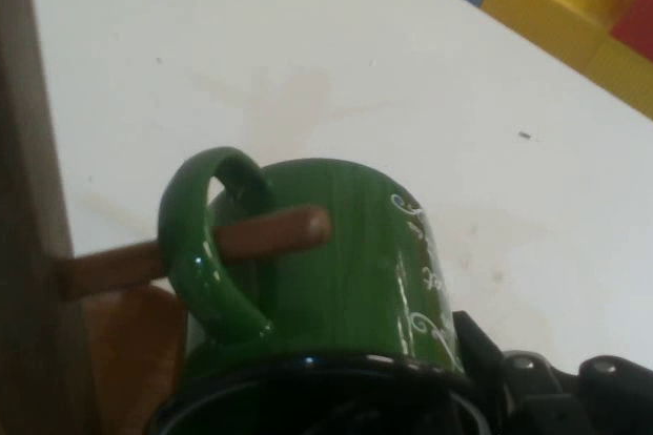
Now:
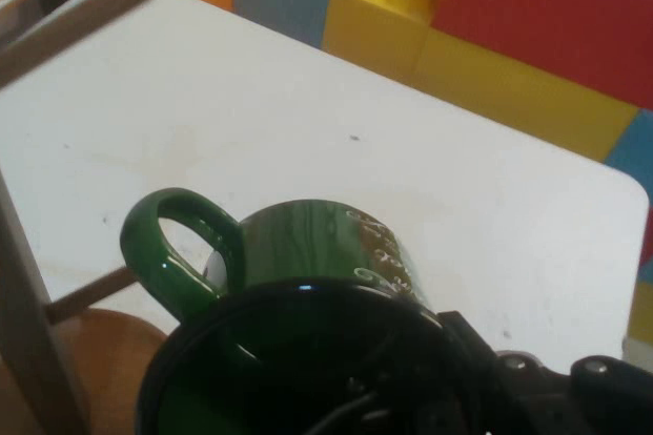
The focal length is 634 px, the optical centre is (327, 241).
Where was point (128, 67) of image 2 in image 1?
out of view
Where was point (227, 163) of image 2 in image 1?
[357, 127]
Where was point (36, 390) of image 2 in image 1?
[18, 401]
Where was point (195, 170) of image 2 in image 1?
[314, 127]
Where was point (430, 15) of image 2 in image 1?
[612, 20]
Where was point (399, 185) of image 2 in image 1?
[580, 208]
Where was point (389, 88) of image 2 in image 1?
[577, 83]
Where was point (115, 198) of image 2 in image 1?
[204, 137]
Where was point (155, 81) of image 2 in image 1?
[284, 7]
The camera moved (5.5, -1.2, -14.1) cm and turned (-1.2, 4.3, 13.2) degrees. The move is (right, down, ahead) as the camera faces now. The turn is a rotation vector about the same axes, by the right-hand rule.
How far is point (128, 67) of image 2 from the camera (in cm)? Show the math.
In image 1: out of view, so can't triangulate
Estimated depth ≈ 58.3 cm
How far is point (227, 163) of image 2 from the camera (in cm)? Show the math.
In image 1: (357, 127)
Lens distortion: small
Without the rotation = (357, 127) rotated by (1.2, -4.3, -13.2) degrees = (281, 115)
Shift in x = 281 - 227 = 54 px
Pixels from centre = 281 - 327 = -46 px
Depth = (focal length * move right - pixels from centre * move ahead) / shift = (634 * 5.5 - (-46) * (-14.1)) / 54 = (3487 - 648.6) / 54 = 2838.4 / 54 = 52.6 cm
